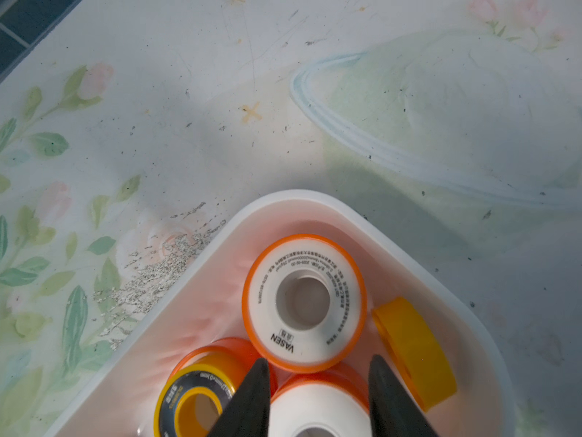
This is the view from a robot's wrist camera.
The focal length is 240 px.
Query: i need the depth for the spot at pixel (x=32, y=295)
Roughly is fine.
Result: 248 mm
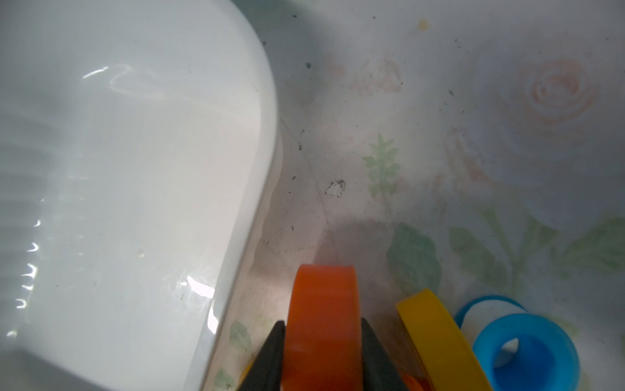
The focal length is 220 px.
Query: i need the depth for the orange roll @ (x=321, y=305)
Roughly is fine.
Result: 82 mm
